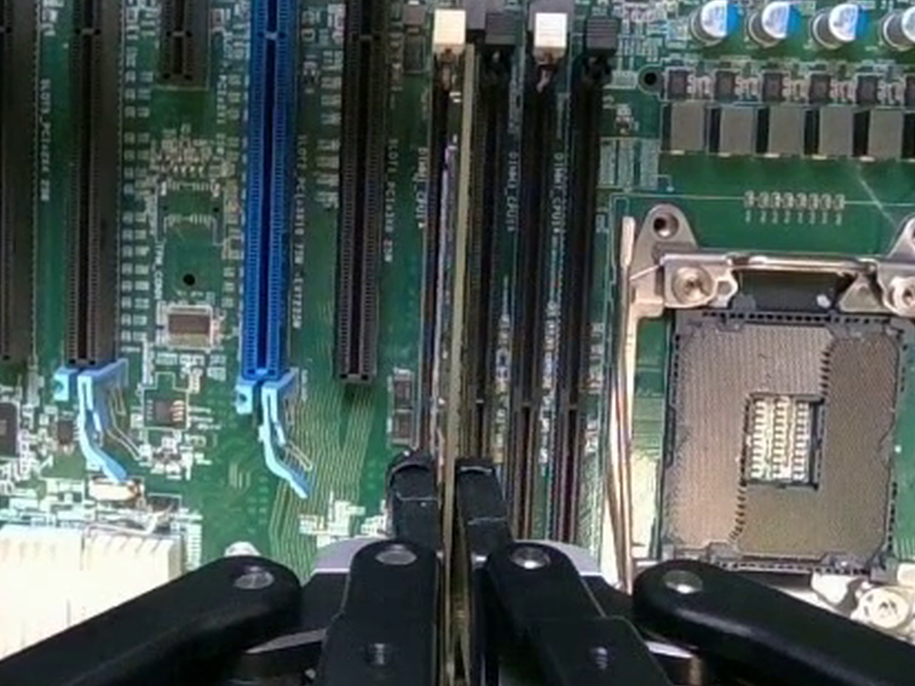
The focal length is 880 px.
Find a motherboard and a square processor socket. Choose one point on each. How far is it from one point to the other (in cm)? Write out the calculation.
Motherboard: at (289, 140), depth ≈ 19.5 cm
Square processor socket: at (776, 481), depth ≈ 19.5 cm
Gap across the image ≈ 13.4 cm
Depth gap = 19.5 − 19.5 = 0.0 cm
Straight-line distance = √(gap across the image² + depth gap²) = √(13.4² + 0.0²) = 13.4 cm
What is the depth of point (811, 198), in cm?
19.1
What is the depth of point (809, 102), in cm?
19.0
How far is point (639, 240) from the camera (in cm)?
19.4
